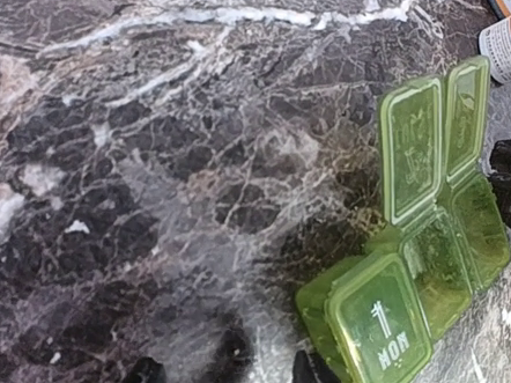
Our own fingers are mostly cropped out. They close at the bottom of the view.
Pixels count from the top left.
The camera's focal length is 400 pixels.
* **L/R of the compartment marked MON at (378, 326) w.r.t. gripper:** right
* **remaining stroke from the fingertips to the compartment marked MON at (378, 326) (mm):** 7
